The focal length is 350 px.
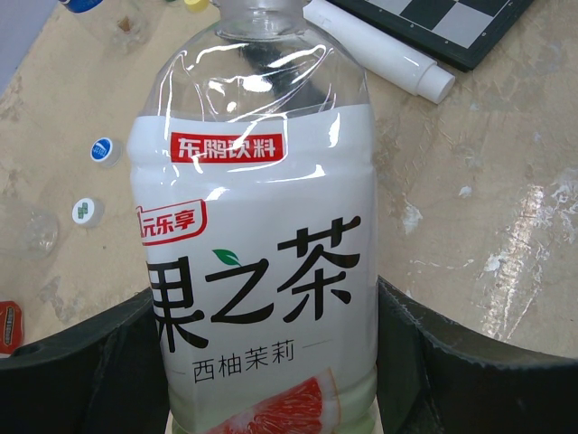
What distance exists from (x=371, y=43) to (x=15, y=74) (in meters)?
0.489

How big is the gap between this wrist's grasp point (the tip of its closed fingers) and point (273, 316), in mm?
57

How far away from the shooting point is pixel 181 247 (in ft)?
0.283

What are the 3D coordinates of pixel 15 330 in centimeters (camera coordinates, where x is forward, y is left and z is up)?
(35.0, 28.1, -11.1)

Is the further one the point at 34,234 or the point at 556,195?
the point at 34,234

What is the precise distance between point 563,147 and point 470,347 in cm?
27.5

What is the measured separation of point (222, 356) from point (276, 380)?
0.017 m

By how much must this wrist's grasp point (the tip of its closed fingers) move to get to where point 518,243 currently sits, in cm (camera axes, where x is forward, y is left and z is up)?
(11.3, -17.6, 0.7)

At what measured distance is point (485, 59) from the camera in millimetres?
307

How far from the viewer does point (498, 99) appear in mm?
295

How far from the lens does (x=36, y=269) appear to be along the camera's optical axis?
0.377m

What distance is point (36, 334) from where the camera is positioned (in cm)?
35.4

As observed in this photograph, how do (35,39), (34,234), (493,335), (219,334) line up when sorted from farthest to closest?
(35,39) > (34,234) > (493,335) > (219,334)

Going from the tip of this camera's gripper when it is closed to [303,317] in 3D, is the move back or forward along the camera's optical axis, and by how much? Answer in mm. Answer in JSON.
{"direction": "back", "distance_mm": 56}

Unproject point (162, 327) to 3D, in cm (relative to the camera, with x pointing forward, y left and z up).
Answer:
(9.5, 3.6, -2.9)

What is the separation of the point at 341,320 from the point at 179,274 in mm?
44

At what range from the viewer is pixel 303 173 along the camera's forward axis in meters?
0.084

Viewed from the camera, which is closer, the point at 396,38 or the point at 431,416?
the point at 431,416

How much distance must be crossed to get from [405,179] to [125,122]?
1.041 feet

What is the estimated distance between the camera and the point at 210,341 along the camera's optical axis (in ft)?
0.302

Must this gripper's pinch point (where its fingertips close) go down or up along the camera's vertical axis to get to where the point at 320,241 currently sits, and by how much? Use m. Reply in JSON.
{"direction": "up", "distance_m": 0.019}

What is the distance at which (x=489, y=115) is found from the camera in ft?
0.961

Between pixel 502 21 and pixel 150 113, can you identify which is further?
pixel 502 21

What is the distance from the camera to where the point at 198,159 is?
8.3 cm

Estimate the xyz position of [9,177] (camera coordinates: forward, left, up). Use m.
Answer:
(0.429, 0.352, 0.052)

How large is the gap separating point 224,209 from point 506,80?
313mm

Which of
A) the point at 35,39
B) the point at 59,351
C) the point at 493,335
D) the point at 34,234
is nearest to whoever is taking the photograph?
the point at 59,351
